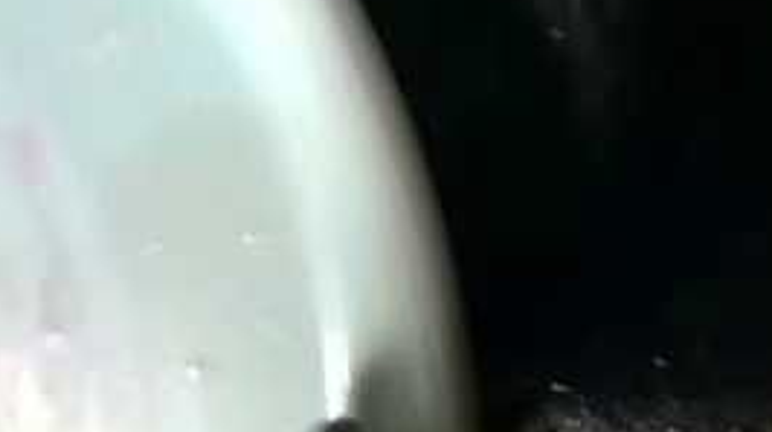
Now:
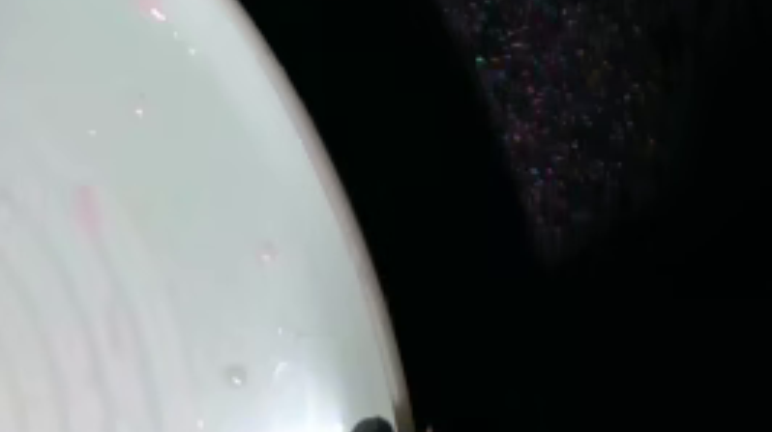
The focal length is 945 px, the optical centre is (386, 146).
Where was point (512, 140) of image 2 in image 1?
moved
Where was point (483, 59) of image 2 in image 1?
moved
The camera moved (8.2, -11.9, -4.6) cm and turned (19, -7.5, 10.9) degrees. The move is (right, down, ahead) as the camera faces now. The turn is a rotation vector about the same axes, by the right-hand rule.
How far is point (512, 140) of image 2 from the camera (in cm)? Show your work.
In image 1: it moved, so can't triangulate
Depth ≈ 10.5 cm
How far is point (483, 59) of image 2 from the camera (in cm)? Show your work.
In image 1: it moved, so can't triangulate
Depth ≈ 10.6 cm
